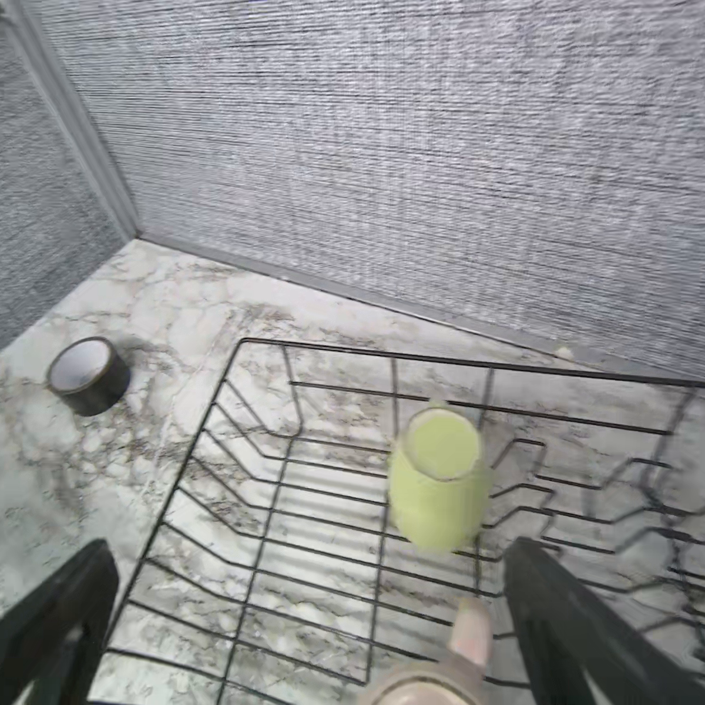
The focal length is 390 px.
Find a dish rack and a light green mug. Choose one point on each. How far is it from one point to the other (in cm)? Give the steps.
Dish rack: pixel (690, 500), depth ≈ 35.1 cm
Light green mug: pixel (439, 476), depth ≈ 27.2 cm
Gap across the image ≈ 25.5 cm
Depth gap = 35.1 − 27.2 = 7.9 cm
Distance = √(gap across the image² + depth gap²) = √(25.5² + 7.9²) = 26.7 cm
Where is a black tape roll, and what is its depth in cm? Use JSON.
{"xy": [98, 380], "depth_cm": 50.7}
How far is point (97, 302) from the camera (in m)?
0.692
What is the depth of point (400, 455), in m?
0.295
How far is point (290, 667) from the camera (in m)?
0.325
